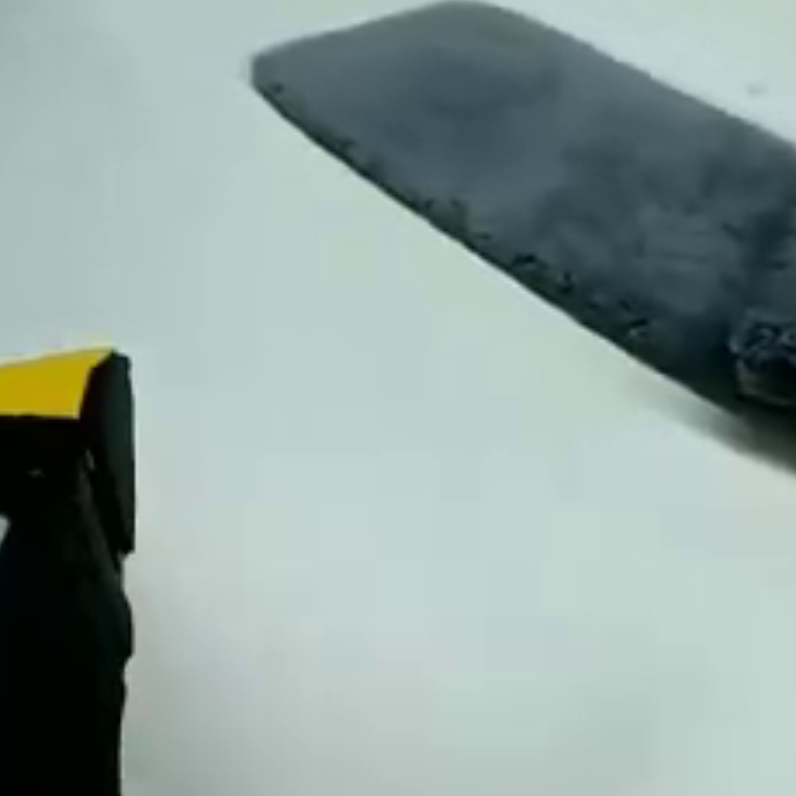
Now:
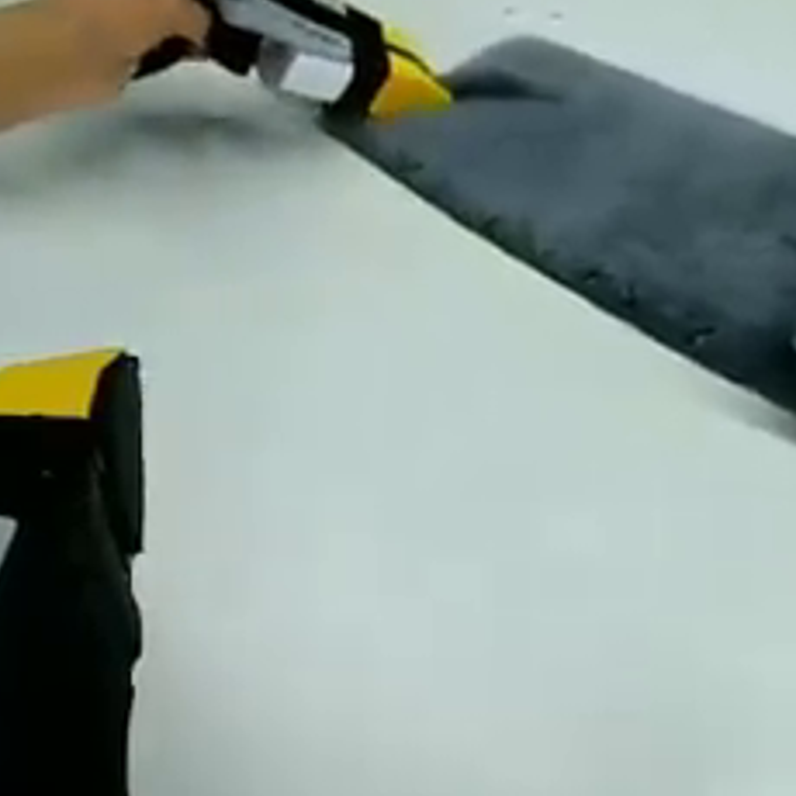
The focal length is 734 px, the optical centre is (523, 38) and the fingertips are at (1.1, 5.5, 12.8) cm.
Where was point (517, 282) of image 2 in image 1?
[452, 261]
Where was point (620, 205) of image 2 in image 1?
[560, 185]
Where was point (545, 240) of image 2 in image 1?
[478, 222]
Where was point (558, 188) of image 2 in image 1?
[496, 163]
